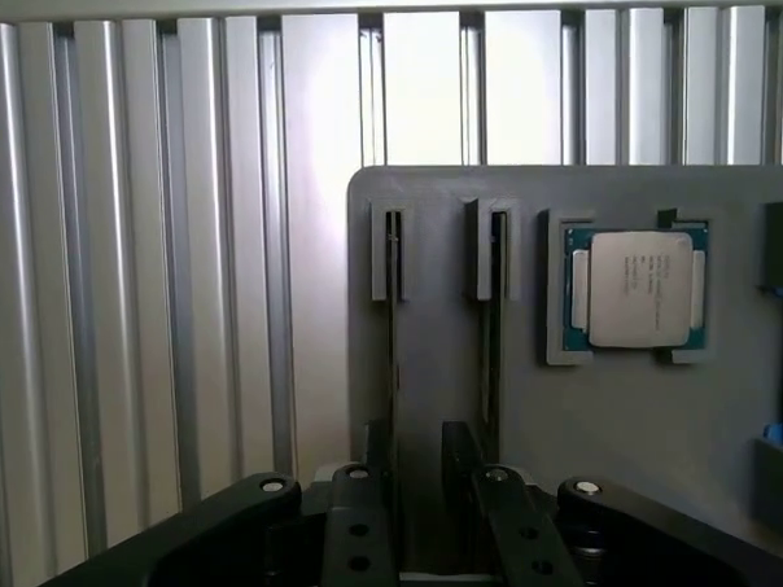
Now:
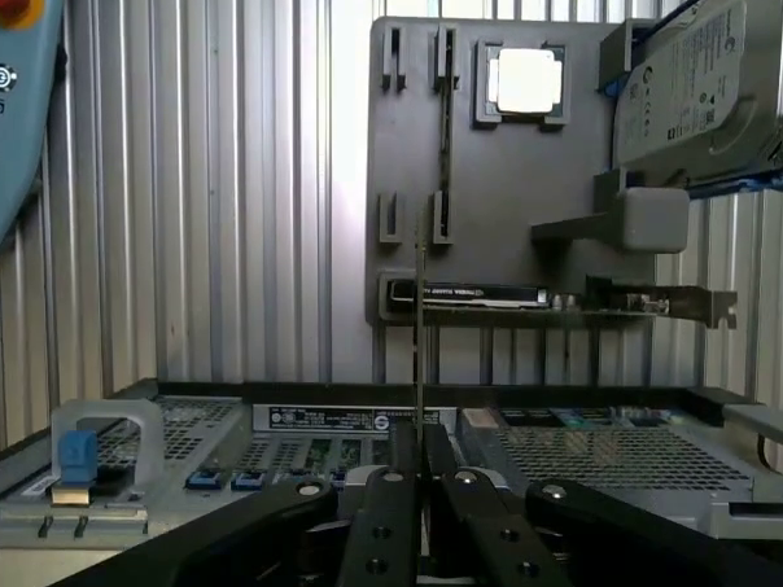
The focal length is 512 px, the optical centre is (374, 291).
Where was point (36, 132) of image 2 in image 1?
out of view
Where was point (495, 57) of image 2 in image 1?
[583, 247]
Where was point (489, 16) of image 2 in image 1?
[563, 155]
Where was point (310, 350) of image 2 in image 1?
out of view
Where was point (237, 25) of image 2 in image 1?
[118, 182]
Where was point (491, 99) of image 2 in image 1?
[576, 323]
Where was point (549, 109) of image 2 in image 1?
[682, 341]
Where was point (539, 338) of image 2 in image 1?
out of view
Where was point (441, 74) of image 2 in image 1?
[483, 295]
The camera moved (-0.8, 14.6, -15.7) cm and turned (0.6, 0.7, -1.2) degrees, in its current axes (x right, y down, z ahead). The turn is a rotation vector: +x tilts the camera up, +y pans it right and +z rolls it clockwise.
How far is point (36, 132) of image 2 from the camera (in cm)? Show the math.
In image 1: out of view, so can't triangulate
Estimated depth ≈ 32.8 cm
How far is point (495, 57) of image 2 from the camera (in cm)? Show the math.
In image 1: (583, 247)
Lens distortion: small
Without the rotation = (583, 247) rotated by (-0.6, -0.7, 1.2) degrees = (576, 257)
Disparity in y = 257 - 57 = 200 px
Pixels from centre = 257 - 291 = -34 px
Depth = (focal length * move down - pixels from centre * move ahead) / disparity = (512 * 14.6 - (-34) * (-15.7)) / 200 = (7475.2 - 533.8) / 200 = 6941.4 / 200 = 34.7 cm
